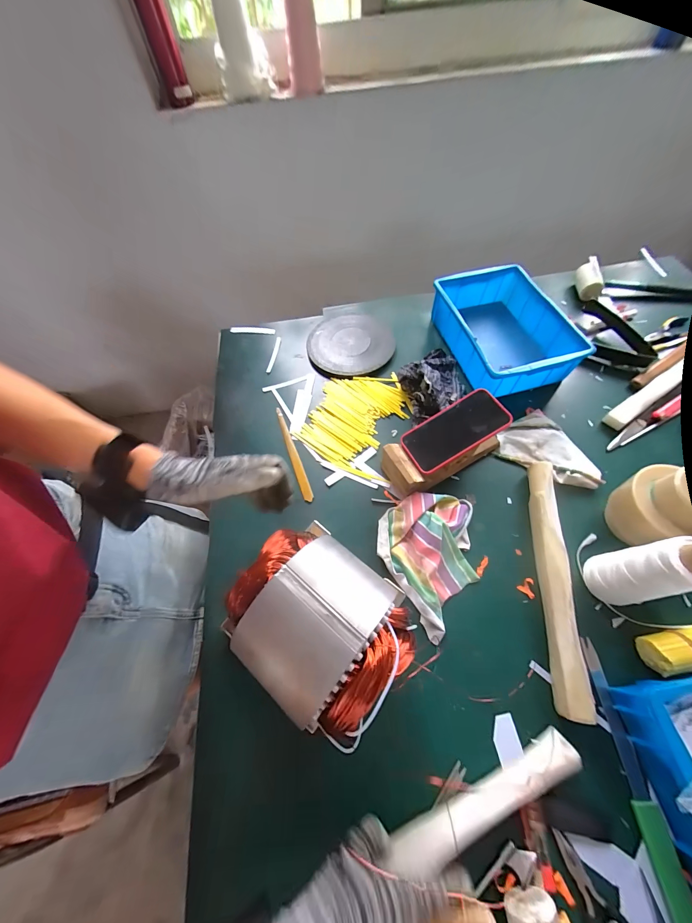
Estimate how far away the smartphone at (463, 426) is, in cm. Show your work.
Edges: (410, 460), (501, 403)
True size across the view ≈ 17.6 cm
Apparent size = √((501 - 410)² + (460 - 403)²) = 107 px
Focal length ≈ 310 px
Depth = focal length × true size / apparent size = 310 × 17.6 / 107 = 51.0 cm
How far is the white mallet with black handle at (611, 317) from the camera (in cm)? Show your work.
Edges: (589, 257), (652, 358)
True size across the view ≈ 26.9 cm
Apparent size = √((652 - 589)² + (358 - 257)²) = 119 px
Depth = focal length × true size / apparent size = 310 × 26.9 / 119 = 70.1 cm
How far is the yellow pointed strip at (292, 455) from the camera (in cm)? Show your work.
Edges: (277, 409), (310, 503)
True size across the view ≈ 18.7 cm
Apparent size = √((310 - 277)² + (503 - 409)²) = 100 px
Depth = focal length × true size / apparent size = 310 × 18.7 / 100 = 58.0 cm
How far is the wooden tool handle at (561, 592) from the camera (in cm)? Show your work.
Edges: (531, 465), (577, 723)
True size across the view ≈ 37.3 cm
Apparent size = √((577 - 531)² + (723 - 465)²) = 262 px
Depth = focal length × true size / apparent size = 310 × 37.3 / 262 = 44.1 cm
